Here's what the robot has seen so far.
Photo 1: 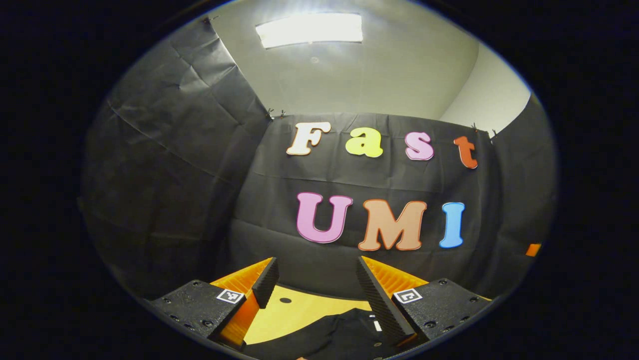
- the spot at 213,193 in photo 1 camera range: 73.6 cm
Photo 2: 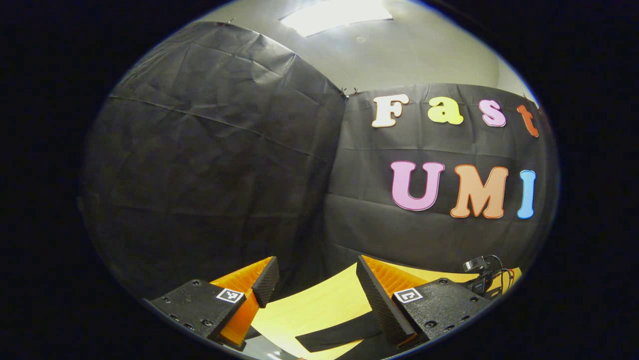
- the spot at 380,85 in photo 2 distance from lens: 118.1 cm
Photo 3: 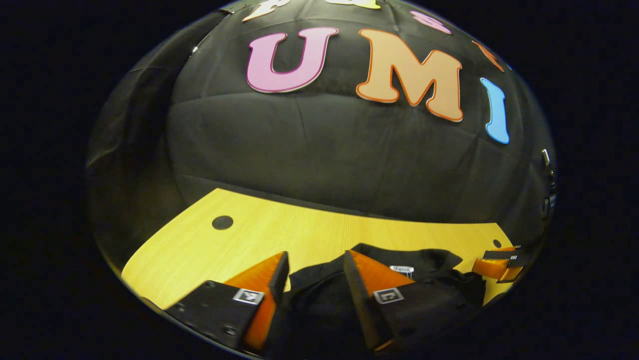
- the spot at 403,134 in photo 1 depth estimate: 88.4 cm
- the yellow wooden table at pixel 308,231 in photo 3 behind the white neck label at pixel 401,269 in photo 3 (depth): 9.9 cm
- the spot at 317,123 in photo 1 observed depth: 111.1 cm
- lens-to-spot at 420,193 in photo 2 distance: 71.4 cm
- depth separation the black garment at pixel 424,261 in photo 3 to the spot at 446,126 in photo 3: 7.1 cm
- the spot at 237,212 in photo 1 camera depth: 92.4 cm
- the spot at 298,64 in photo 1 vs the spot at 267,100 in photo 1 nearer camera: the spot at 298,64 in photo 1
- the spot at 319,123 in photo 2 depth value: 97.4 cm
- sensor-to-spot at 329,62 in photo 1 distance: 122.7 cm
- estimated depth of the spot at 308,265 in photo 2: 94.0 cm
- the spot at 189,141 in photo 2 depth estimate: 39.0 cm
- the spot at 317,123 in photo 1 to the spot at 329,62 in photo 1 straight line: 95.4 cm
